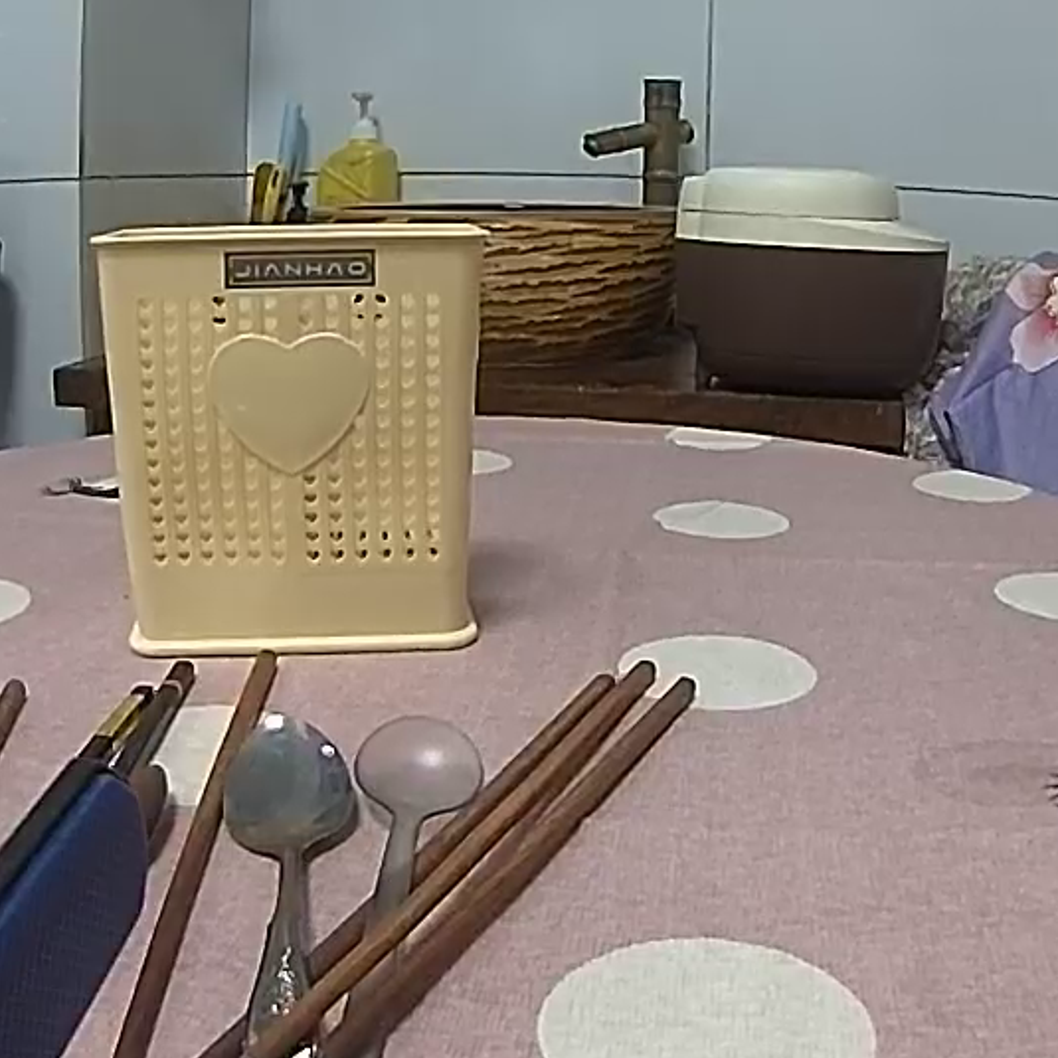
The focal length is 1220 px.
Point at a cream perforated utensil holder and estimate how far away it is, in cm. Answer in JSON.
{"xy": [293, 378], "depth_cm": 41.4}
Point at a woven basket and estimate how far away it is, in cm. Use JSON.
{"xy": [580, 279], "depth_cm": 108.4}
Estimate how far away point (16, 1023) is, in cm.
7.9
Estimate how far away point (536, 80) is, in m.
1.439
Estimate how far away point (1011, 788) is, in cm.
34.3
